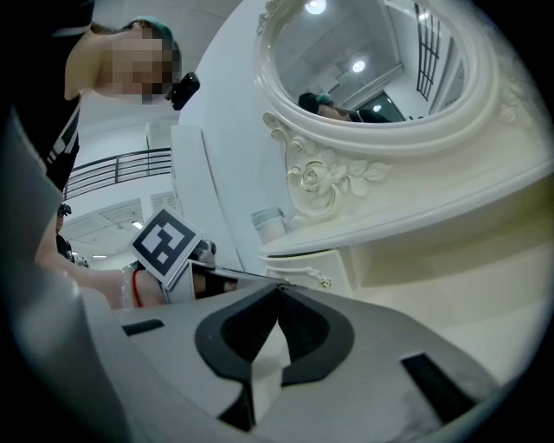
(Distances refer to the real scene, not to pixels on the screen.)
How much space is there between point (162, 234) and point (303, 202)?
27.3cm

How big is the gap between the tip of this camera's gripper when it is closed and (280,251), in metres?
0.088

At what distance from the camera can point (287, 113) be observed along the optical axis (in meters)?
0.251

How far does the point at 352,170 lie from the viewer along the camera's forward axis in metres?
0.210

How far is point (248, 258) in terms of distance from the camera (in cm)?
74.6

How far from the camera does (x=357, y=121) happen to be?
0.178 metres

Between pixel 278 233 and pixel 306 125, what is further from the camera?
pixel 278 233

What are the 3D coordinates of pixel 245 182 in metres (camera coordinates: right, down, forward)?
(-0.147, -0.162, 0.573)

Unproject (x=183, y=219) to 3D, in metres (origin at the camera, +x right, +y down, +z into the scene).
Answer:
(-0.097, 0.001, 0.118)

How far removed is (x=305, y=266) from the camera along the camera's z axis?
0.170 m

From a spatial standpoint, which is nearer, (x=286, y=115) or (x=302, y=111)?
(x=302, y=111)

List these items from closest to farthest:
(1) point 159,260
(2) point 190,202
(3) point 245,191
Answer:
1. (1) point 159,260
2. (3) point 245,191
3. (2) point 190,202

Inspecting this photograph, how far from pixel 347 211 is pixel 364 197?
43 millimetres

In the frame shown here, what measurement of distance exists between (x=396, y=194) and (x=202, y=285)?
0.968 ft

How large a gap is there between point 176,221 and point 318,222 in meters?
0.263

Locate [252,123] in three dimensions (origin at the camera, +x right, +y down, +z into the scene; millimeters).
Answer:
(-100, -374, 442)

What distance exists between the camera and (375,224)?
0.105 meters

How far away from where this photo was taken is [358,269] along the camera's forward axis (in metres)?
0.157

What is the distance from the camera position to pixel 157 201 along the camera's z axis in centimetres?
250.4

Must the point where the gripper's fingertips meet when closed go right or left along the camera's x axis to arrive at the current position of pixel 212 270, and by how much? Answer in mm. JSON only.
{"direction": "left", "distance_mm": 61}

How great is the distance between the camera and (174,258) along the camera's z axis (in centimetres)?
9.9

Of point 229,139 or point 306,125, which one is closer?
point 306,125

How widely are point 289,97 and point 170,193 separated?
342.9cm

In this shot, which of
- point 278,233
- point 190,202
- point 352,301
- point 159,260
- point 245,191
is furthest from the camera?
point 190,202

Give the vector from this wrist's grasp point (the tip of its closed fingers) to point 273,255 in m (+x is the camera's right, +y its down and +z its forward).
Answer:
(-0.001, 0.009, 0.105)

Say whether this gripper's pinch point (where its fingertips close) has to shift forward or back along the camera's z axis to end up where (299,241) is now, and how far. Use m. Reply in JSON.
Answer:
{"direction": "forward", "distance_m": 0.079}

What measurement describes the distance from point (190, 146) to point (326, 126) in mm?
1051
